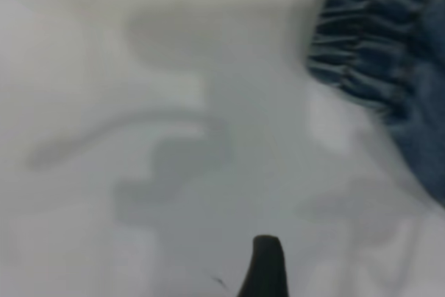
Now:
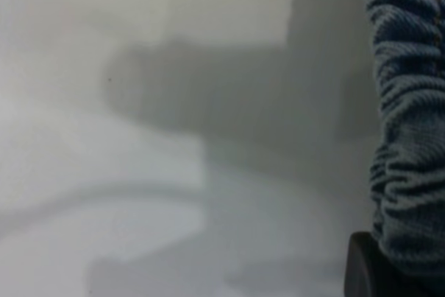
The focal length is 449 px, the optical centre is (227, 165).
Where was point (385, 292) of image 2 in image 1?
on the gripper
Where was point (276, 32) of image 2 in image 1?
out of view
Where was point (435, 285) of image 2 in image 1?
on the gripper
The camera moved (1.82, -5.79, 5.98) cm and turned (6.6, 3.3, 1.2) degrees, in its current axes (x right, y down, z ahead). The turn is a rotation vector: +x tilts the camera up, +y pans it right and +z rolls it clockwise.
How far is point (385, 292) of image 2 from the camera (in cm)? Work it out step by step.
Match in image 1: it moves with the camera, so can't triangulate
Depth ≈ 9.3 cm
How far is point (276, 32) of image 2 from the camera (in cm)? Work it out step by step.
Match in image 1: out of view, so can't triangulate
Depth ≈ 13.9 cm
